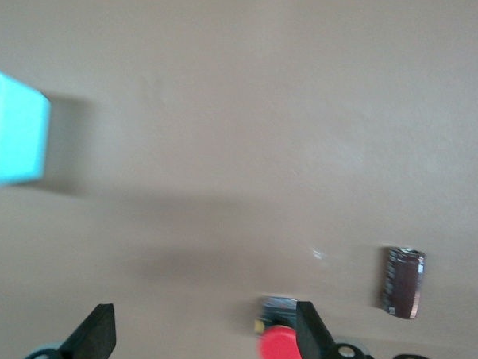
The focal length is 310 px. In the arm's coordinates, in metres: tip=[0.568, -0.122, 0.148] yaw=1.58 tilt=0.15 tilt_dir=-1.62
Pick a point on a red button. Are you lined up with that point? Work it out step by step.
Red button: at (279, 353)
Going straight down, the gripper lands at: (240, 239)
Offset right in the image ≈ 0.040 m
Offset up in the image ≈ -0.077 m
Image right, in the arm's axes = (cos(yaw), sin(yaw)) = (cos(1.58), sin(1.58)) = (-0.009, 1.000)
Image up, in the arm's axes = (-sin(yaw), cos(yaw)) = (-1.000, -0.009)
Move = offset right * image right + offset up * image up = 0.040 * (-0.009, 1.000) + (-0.077) * (-1.000, -0.009) = (0.077, 0.041) m
Goal = tip + move = (0.568, -0.122) + (0.077, 0.041) = (0.645, -0.081) m
Length of the move = sqrt(0.077^2 + 0.041^2) = 0.087 m
Lined up (within 0.02 m)? 0.087 >= 0.02, so no
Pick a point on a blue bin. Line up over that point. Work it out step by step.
Blue bin: at (9, 112)
Going straight down, the gripper lands at: (240, 239)
Offset right in the image ≈ -0.218 m
Offset up in the image ≈ 0.134 m
Image right, in the arm's axes = (cos(yaw), sin(yaw)) = (cos(1.58), sin(1.58)) = (-0.009, 1.000)
Image up, in the arm's axes = (-sin(yaw), cos(yaw)) = (-1.000, -0.009)
Move = offset right * image right + offset up * image up = -0.218 * (-0.009, 1.000) + 0.134 * (-1.000, -0.009) = (-0.132, -0.219) m
Goal = tip + move = (0.568, -0.122) + (-0.132, -0.219) = (0.436, -0.341) m
Length of the move = sqrt((-0.132)^2 + (-0.219)^2) = 0.256 m
Lined up before the move (within 0.02 m)? 0.256 >= 0.02, so no
